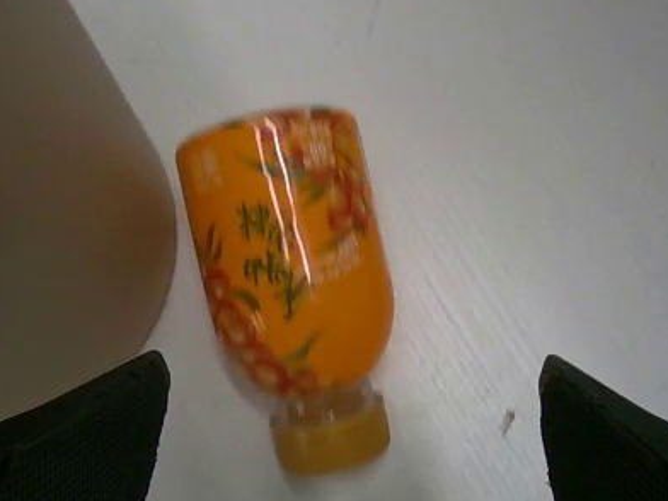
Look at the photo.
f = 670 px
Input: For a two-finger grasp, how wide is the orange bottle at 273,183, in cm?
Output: 5.8 cm
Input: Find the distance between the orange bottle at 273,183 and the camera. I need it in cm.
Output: 19.6 cm
